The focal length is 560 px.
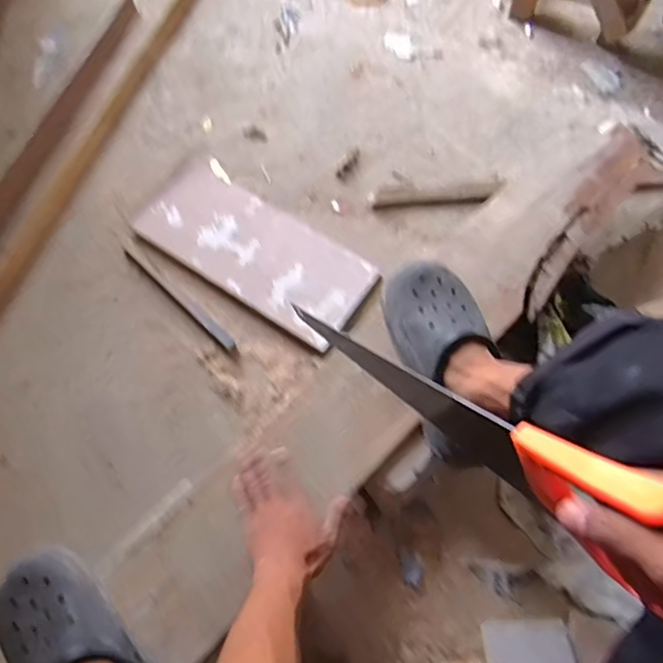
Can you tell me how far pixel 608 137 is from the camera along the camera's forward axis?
37.59 inches

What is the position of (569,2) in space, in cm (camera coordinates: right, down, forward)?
(48.1, -67.5, 121.5)

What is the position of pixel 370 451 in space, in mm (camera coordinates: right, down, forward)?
(46, 152, 712)

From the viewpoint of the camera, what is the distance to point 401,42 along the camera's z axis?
1138mm

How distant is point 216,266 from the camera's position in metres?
0.878

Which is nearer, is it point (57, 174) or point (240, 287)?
point (240, 287)

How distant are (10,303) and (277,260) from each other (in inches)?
17.24

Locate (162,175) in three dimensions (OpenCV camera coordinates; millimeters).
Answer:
(-303, -277, 965)

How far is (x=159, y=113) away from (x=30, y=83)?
0.892 ft

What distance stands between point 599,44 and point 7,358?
1290mm

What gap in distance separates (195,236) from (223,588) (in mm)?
535

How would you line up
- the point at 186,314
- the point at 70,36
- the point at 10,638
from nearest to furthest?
the point at 10,638 < the point at 186,314 < the point at 70,36

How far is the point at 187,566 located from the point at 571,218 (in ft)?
2.434

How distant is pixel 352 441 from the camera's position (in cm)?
71.7

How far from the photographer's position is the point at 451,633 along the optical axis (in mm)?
716

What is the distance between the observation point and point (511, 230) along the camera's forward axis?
877 mm

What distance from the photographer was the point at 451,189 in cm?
98.2

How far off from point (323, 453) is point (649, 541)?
1.440 feet

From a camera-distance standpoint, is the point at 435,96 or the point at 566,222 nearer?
the point at 566,222

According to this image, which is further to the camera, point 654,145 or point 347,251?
point 654,145

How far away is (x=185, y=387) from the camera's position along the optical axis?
80.9 cm

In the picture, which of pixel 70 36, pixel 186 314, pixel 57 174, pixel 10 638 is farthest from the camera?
pixel 70 36

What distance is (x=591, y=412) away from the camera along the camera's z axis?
51.2 cm
